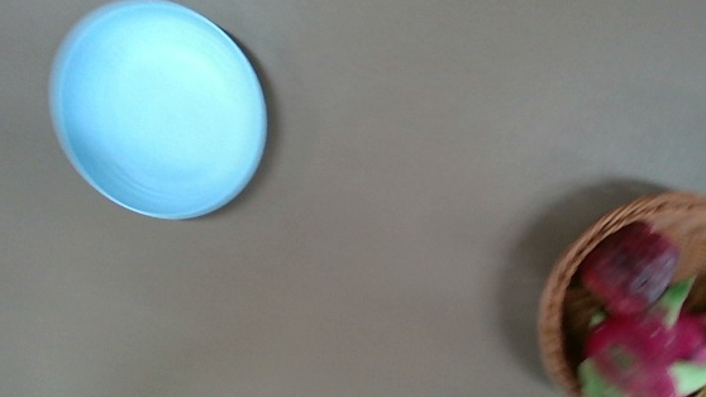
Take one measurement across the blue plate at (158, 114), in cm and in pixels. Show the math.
Actual span ≈ 19.7 cm
Edge pixels: (97, 189), (218, 28)
Apparent span = √((218 - 97)² + (189 - 28)²) = 201 px
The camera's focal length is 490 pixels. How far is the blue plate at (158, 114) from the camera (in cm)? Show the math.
Distance = focal length × actual span / apparent span = 490 × 19.7 / 201 = 48.0 cm
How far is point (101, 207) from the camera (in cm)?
50.7
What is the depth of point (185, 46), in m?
0.460
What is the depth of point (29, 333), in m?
0.545
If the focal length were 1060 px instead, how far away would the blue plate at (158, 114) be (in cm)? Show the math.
Distance = focal length × actual span / apparent span = 1060 × 19.7 / 201 = 103.9 cm
